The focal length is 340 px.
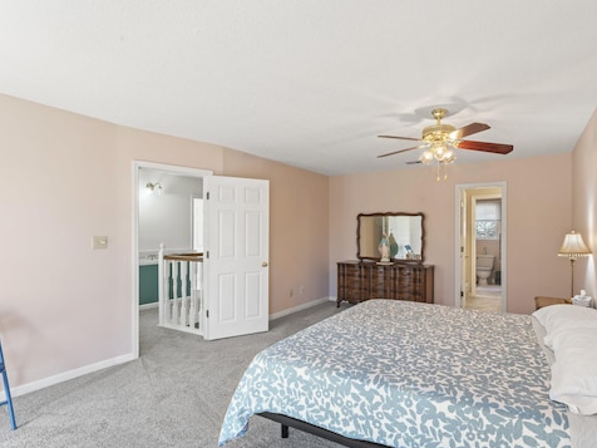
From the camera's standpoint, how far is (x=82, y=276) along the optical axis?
3.47m

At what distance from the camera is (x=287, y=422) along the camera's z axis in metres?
2.03

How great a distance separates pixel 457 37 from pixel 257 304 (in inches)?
151

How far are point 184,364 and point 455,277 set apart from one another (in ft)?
13.0

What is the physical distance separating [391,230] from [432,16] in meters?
4.42

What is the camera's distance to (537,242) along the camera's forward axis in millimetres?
4478

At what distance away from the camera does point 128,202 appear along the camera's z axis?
3763 millimetres

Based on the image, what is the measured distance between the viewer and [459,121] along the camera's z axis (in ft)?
10.1

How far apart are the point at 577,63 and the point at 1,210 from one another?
430cm

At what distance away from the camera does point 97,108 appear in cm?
321

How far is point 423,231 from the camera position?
545cm

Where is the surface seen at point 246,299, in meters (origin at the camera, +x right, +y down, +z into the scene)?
(-0.65, 0.98, 4.57)

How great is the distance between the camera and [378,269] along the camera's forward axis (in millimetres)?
5514

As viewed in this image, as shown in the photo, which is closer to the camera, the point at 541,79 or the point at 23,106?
the point at 541,79

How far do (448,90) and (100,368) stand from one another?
4.02 metres

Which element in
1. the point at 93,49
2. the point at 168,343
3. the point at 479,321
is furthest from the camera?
the point at 168,343

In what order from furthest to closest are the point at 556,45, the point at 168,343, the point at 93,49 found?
the point at 168,343 → the point at 93,49 → the point at 556,45

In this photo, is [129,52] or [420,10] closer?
[420,10]

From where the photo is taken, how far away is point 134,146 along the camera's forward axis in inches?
149

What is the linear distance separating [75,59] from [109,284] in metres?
2.18

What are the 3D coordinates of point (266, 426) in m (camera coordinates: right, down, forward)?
(-0.21, 1.42, 2.44)

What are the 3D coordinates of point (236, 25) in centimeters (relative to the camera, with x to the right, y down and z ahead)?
(-31, -103, 181)

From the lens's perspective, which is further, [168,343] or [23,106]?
[168,343]
